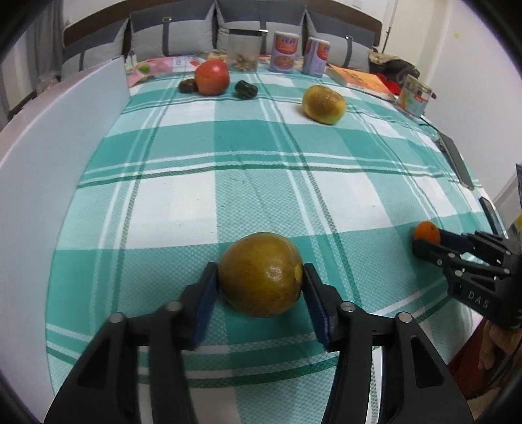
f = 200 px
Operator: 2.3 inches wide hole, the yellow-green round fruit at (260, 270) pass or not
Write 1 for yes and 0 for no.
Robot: 1
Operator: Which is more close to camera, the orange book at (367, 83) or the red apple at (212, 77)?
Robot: The red apple
